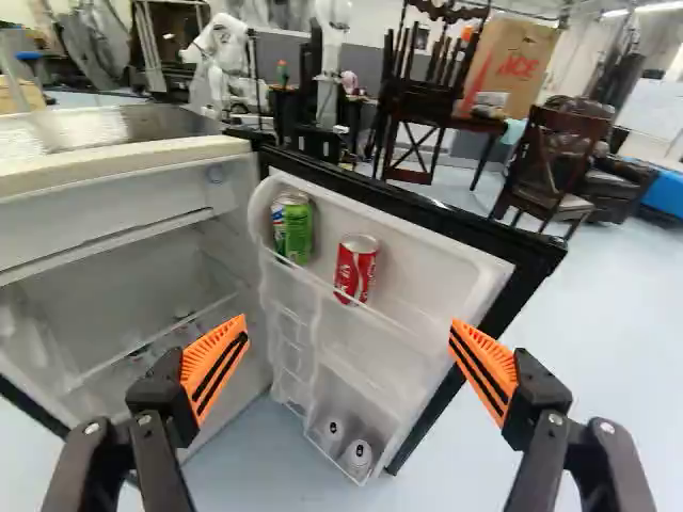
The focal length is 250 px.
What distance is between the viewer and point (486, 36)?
1.929 metres

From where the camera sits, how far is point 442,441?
2.695ft

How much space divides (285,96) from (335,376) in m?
2.789

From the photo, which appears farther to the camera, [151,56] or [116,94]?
[116,94]

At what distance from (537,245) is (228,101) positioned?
2708 mm

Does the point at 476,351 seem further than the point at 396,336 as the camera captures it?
No

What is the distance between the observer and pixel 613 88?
281.1 centimetres

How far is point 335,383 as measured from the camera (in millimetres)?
602

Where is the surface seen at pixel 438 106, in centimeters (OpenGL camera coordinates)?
(58.3, 109.3, -173.8)

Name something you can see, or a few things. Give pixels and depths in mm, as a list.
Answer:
- bright green can (298, 228): 406 mm

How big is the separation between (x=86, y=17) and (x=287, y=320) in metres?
8.927

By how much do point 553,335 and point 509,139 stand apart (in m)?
1.448

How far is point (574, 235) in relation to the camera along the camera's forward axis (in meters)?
2.265

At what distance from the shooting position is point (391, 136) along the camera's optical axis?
191.2 centimetres

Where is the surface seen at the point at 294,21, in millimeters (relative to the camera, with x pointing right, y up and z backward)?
(-759, 3148, -3232)

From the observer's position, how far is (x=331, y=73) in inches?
67.45

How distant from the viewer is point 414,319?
1.296 feet

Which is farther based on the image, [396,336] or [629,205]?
[629,205]
